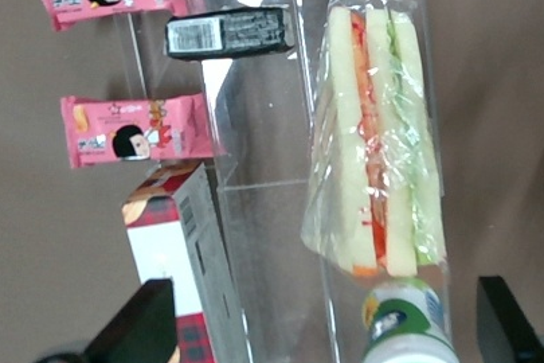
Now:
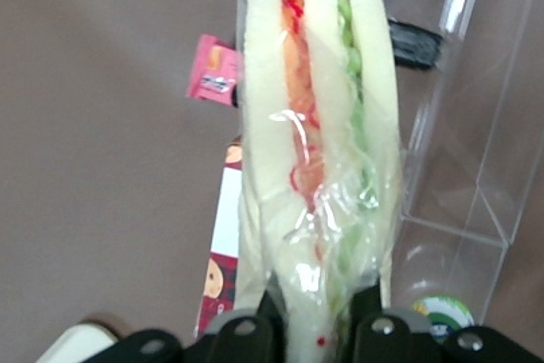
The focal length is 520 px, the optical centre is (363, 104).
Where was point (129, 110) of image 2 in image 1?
[35, 201]
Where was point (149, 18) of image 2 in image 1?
[12, 100]
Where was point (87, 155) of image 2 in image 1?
[13, 262]
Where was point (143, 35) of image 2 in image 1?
[14, 120]
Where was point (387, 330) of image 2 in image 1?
on the gripper
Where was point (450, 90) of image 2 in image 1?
hidden
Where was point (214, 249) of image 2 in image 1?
hidden
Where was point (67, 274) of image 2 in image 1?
out of view
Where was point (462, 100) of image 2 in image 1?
hidden
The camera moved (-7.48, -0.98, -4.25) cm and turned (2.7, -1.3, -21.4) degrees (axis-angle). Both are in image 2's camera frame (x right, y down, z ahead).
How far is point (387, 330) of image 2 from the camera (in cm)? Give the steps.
In image 1: it moves with the camera, so can't triangulate
Depth ≈ 10.7 cm
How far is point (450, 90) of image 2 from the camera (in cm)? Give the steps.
In image 1: hidden, so can't triangulate
Depth ≈ 49.7 cm
